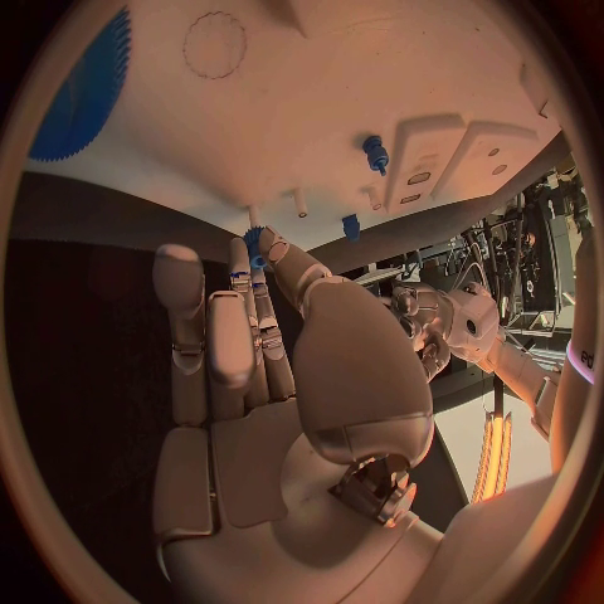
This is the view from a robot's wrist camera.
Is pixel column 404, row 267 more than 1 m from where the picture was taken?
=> Yes.
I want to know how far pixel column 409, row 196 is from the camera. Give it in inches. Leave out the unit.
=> 5.9
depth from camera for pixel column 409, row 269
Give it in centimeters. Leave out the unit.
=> 133.1
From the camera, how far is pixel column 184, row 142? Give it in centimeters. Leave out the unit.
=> 6.1
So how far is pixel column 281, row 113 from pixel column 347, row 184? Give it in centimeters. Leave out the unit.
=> 8.9
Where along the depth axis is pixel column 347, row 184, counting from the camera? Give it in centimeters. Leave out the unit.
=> 13.5
